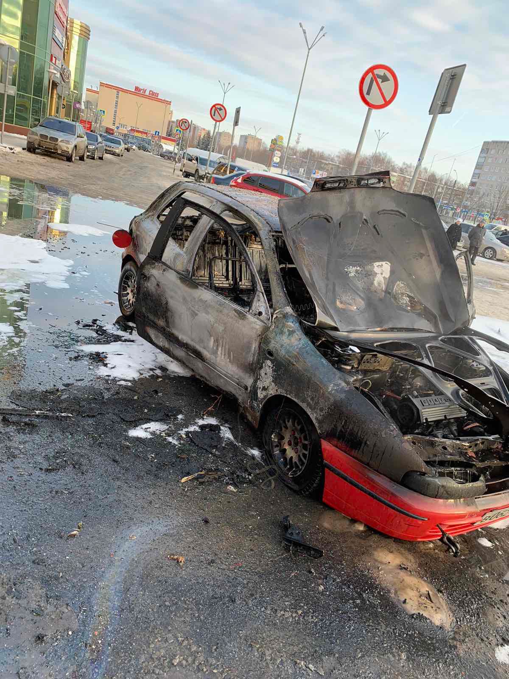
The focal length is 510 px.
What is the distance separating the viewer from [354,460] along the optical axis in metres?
2.99

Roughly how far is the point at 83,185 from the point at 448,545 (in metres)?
16.8

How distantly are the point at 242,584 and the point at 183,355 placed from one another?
220cm

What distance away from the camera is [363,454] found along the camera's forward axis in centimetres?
295

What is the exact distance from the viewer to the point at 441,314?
4.50 metres

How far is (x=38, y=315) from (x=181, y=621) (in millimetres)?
3947

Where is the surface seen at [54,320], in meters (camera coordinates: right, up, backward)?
(-2.13, 0.20, -5.39)

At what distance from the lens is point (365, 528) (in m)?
3.36

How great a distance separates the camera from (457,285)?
15.1 feet

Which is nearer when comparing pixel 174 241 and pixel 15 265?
pixel 174 241

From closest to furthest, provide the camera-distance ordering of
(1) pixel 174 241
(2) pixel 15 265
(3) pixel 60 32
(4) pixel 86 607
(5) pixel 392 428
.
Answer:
(4) pixel 86 607 < (5) pixel 392 428 < (1) pixel 174 241 < (2) pixel 15 265 < (3) pixel 60 32

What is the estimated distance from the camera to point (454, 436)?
3.50m

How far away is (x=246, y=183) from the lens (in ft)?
60.2

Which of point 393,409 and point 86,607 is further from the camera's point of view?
point 393,409

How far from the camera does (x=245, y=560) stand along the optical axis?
2.82 metres

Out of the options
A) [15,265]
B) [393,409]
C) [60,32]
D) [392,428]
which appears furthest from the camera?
[60,32]

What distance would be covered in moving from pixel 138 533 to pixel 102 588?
43cm

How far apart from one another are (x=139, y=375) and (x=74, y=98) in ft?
218

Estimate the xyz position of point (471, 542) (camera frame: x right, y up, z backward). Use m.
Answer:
(1.51, -1.41, -3.54)

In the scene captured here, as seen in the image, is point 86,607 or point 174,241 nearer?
point 86,607

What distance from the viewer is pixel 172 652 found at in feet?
7.23

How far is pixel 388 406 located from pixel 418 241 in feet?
5.53

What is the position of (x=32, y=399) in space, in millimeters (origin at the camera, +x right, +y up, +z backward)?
(-1670, -455, -3830)
